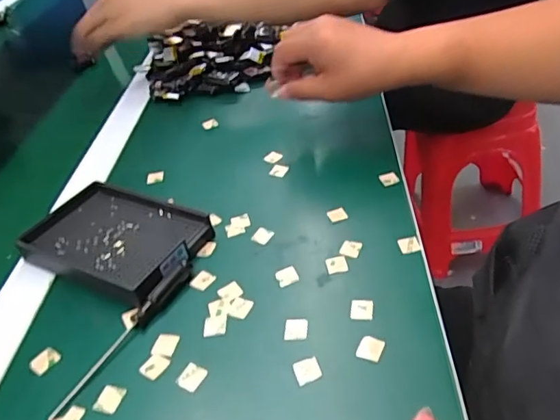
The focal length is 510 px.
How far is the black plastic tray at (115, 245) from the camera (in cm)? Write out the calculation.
Edges: (17, 246), (214, 232)
Actual size ≈ 16.6 cm
Apparent size = sqrt((214 - 17)^2 + (246 - 232)^2) = 197 px
Depth = focal length * actual size / apparent size = 510 * 16.6 / 197 = 43.0 cm
